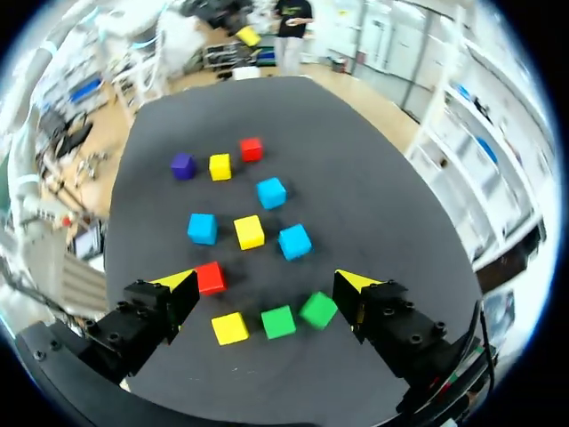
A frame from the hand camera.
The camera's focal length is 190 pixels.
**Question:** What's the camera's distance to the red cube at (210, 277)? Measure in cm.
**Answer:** 18.7 centimetres

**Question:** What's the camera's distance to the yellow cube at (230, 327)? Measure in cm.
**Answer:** 15.9 centimetres

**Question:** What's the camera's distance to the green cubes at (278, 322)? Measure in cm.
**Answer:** 16.7 centimetres

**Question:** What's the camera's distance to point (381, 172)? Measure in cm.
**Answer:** 34.9 centimetres

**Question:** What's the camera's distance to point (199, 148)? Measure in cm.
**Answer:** 34.8 centimetres

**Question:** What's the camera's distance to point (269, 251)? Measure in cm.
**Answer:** 24.2 centimetres

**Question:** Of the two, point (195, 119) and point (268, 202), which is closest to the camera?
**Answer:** point (268, 202)

